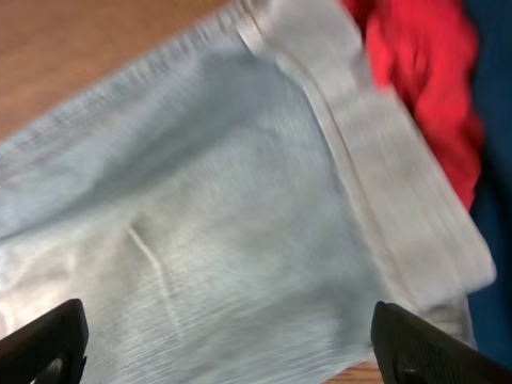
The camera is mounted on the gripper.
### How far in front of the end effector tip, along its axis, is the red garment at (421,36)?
99 mm

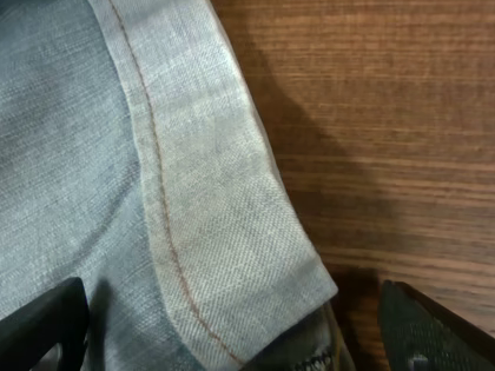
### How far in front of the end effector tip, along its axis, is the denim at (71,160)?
33 mm

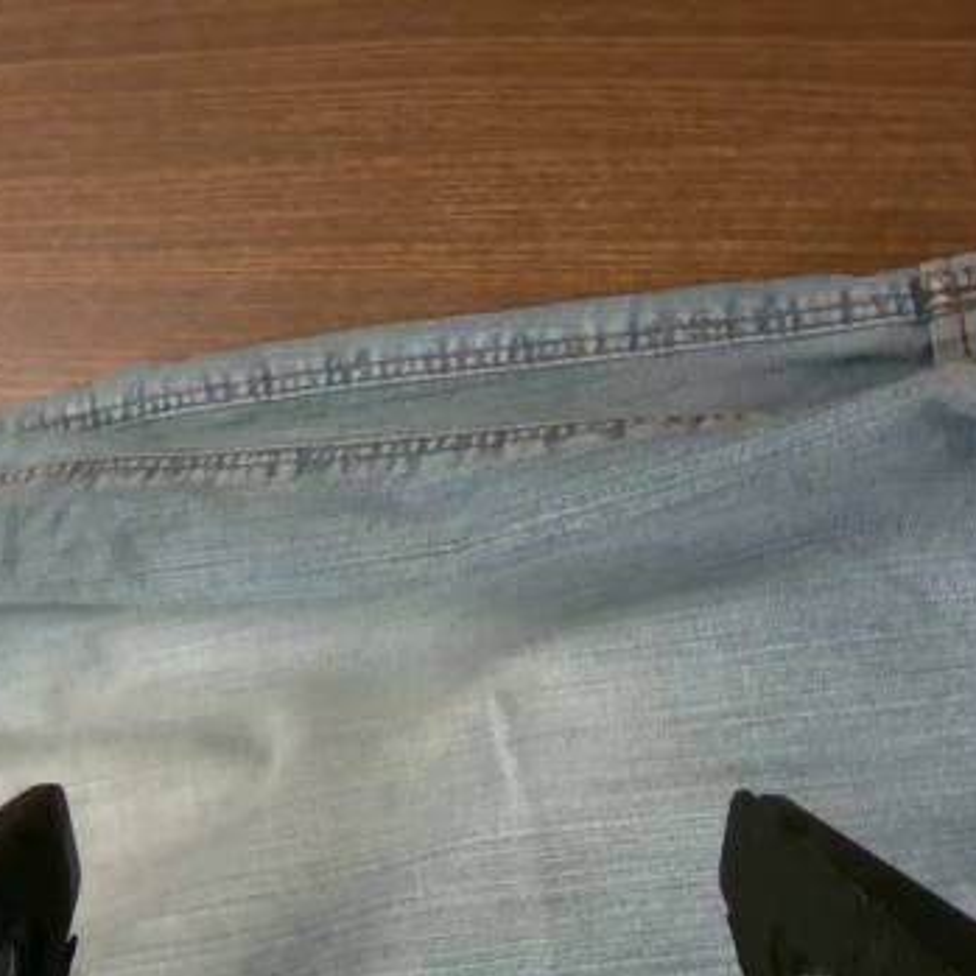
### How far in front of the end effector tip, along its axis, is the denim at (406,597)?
134 mm

